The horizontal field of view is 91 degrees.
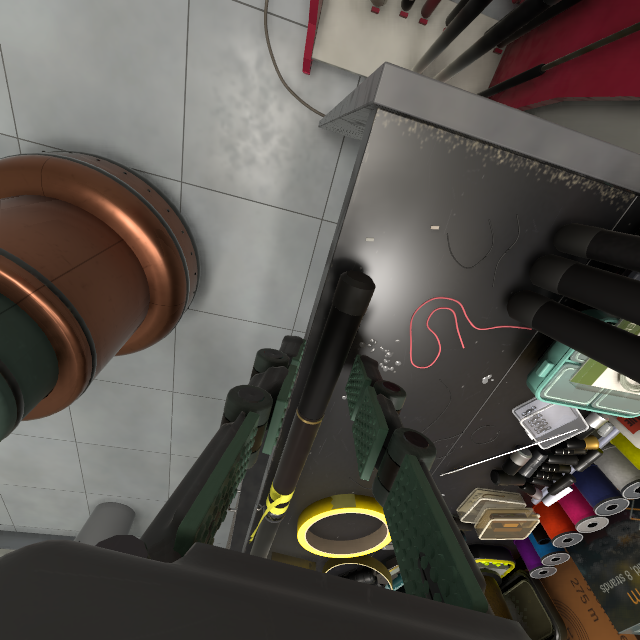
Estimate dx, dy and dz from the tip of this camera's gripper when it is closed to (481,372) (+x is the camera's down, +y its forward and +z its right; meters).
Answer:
(0.003, 0.042, 0.105)

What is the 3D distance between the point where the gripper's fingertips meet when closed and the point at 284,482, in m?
0.12

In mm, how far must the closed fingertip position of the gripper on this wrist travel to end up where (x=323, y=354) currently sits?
15

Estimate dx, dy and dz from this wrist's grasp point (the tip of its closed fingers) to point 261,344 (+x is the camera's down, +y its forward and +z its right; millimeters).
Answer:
(54, 935, -209)

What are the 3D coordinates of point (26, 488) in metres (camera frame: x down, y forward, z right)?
(0.799, 1.482, -1.391)

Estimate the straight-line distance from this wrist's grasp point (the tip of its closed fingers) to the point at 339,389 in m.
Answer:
0.05

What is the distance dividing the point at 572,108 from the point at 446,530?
2.258ft

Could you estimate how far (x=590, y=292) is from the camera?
141mm

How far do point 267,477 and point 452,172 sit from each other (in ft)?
0.83

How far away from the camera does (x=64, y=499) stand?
153.8 centimetres

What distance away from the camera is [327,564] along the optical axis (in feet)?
1.10

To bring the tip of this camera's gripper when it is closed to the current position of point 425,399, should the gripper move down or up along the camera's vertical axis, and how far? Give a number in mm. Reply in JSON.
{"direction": "down", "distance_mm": 24}

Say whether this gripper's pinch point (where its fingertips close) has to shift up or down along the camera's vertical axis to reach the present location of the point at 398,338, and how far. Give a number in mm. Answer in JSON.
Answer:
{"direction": "up", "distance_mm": 21}

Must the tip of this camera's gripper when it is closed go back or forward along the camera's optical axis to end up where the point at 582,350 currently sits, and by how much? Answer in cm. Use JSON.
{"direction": "back", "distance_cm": 2.3}

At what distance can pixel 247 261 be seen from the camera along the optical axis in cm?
94.4

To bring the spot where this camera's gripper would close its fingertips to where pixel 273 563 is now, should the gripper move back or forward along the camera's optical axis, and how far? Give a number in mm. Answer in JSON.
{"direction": "back", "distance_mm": 121}

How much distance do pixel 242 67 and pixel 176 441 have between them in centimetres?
134.4

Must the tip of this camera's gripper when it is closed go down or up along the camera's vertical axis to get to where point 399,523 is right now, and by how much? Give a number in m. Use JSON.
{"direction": "down", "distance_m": 0.030}

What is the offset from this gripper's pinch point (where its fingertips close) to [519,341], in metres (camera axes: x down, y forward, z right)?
(-0.019, 0.030, 0.123)

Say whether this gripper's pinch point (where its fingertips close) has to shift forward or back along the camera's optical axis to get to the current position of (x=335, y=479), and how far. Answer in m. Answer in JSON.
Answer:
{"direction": "forward", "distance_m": 0.099}
